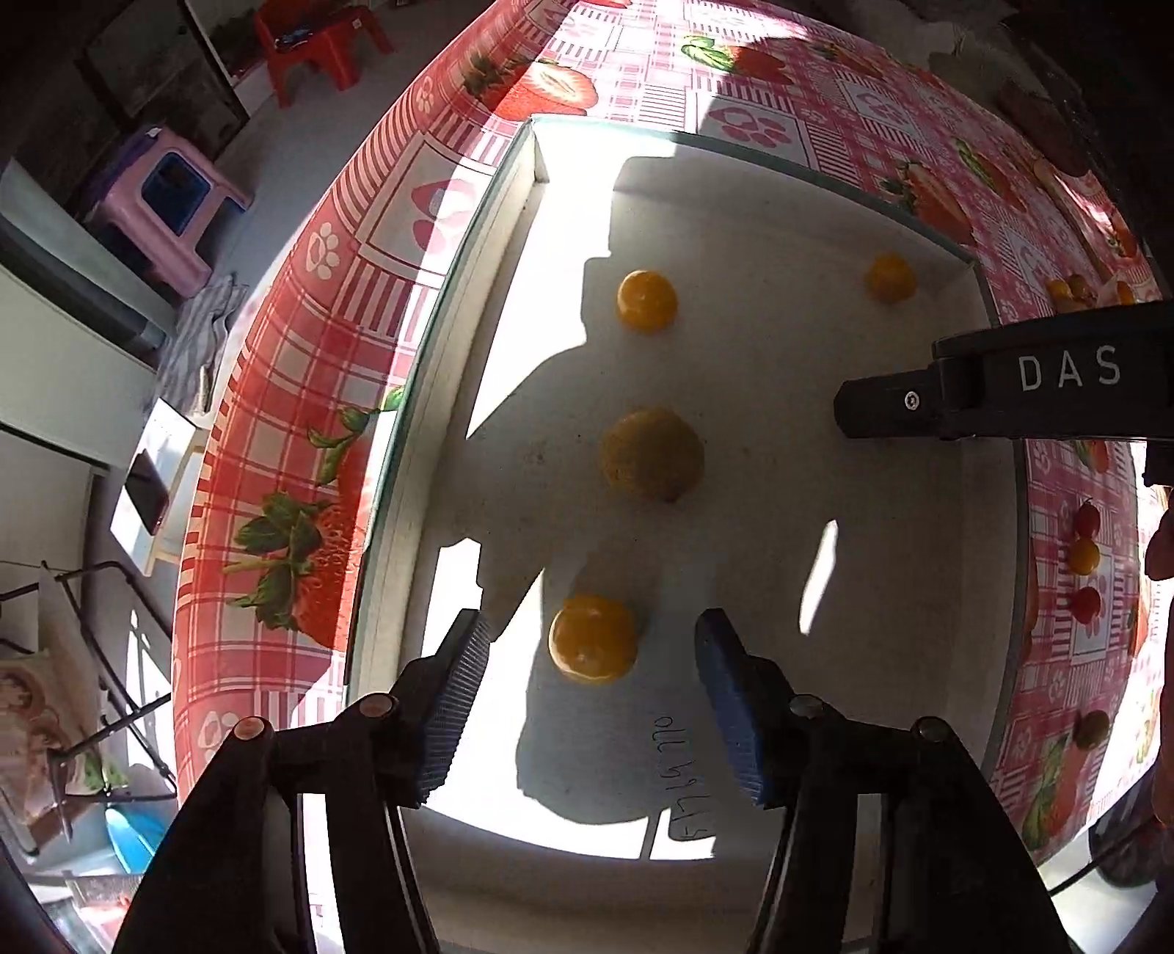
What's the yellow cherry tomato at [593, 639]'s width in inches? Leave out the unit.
0.9
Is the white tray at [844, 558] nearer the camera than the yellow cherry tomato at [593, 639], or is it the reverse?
yellow cherry tomato
